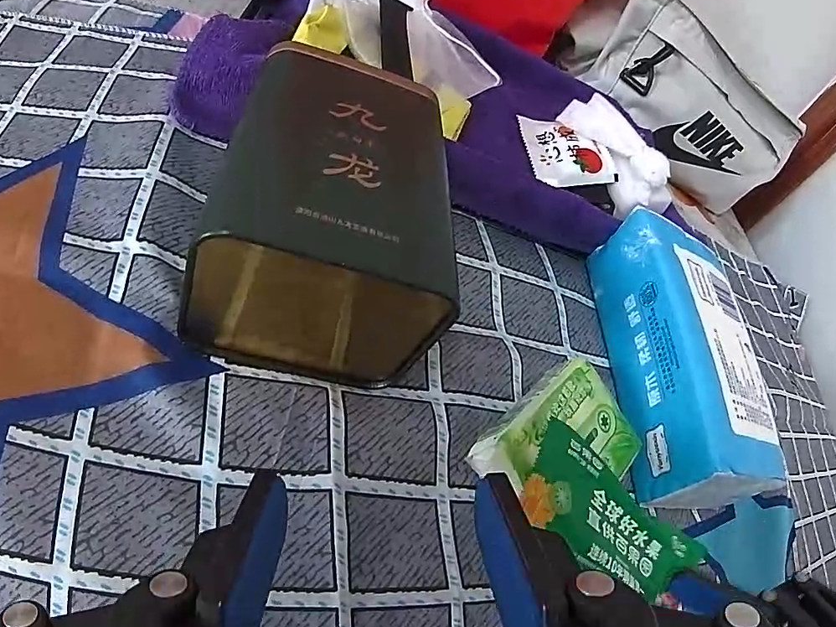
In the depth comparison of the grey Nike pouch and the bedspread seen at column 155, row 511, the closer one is the bedspread.
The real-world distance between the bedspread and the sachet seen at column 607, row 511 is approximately 16.6 cm.
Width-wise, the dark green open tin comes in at 7.4 cm.
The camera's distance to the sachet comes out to 18.6 cm.
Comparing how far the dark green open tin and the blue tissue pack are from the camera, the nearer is the dark green open tin.
